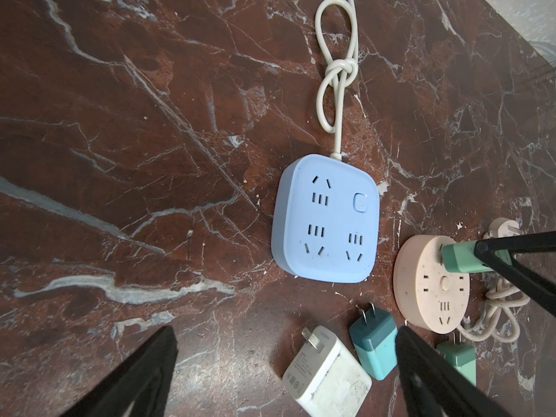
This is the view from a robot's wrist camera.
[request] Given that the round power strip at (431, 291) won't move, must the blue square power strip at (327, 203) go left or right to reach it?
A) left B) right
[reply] B
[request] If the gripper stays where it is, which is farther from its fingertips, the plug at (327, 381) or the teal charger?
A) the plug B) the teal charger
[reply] B
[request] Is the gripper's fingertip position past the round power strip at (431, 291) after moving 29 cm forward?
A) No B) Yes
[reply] B
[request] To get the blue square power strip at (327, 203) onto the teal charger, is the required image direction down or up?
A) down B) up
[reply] A
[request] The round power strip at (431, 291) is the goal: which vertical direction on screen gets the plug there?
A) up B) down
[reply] A
